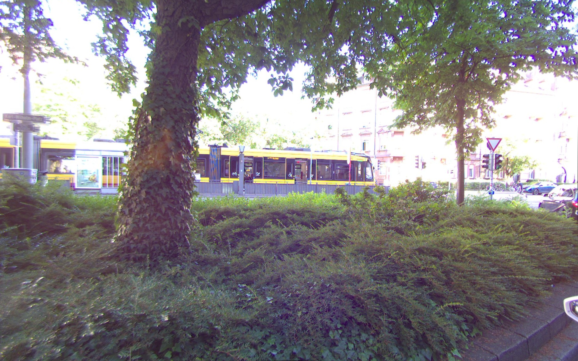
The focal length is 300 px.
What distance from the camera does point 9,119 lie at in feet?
29.7

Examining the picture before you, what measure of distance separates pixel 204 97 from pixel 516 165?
51.2 m

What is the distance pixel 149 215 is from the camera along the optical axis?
10.9 feet

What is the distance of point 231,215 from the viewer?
545cm

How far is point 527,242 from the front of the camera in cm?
444

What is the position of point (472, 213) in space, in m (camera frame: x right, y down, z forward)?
(4.01, 0.66, 6.56)

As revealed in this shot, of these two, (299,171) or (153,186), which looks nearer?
(153,186)

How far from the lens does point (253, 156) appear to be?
2175cm

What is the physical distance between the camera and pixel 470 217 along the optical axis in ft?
18.8

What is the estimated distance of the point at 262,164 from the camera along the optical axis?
22.0 meters

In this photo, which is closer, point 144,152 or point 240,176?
point 144,152

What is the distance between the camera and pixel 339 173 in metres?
23.7

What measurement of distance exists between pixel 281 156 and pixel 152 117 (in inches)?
754

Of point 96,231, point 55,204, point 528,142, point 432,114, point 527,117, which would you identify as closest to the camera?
point 96,231

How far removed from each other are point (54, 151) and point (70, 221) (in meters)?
19.0

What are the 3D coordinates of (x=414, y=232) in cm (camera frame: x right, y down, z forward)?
(200, 77, 481)

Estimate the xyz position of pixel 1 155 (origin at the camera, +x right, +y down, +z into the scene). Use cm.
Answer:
(-1977, -175, 2019)

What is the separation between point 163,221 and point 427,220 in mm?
4912

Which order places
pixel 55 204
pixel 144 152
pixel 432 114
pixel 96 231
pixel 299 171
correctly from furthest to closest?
1. pixel 299 171
2. pixel 432 114
3. pixel 55 204
4. pixel 96 231
5. pixel 144 152

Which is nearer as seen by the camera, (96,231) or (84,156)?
(96,231)

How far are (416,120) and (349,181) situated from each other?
962 cm

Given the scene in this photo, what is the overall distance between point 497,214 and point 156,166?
6657mm

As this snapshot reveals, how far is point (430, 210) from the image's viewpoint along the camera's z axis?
6540 mm
